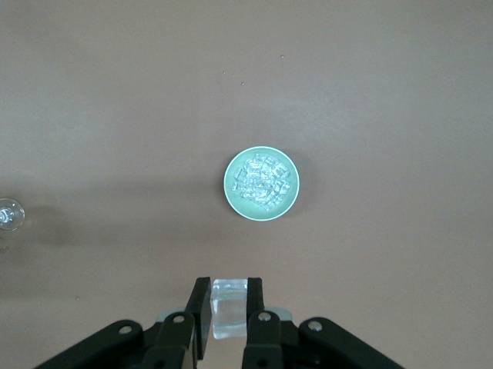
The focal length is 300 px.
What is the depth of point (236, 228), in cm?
59.8
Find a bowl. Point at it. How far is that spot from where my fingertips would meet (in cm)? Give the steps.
Where the fingertips would meet: pixel (228, 294), depth: about 16.4 cm
Bowl: pixel (243, 207), depth: about 56.2 cm
Ahead = object depth - fingertip depth = 56.2 - 16.4 = 39.8 cm
Right of the fingertips: about 0.2 cm
Down from the fingertips: about -1.9 cm
Total distance = sqrt(ahead^2 + right^2 + down^2) = sqrt(39.8^2 + 0.2^2 + (-1.9)^2) = 39.8 cm
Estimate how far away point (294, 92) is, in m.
0.559
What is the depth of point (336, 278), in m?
0.607
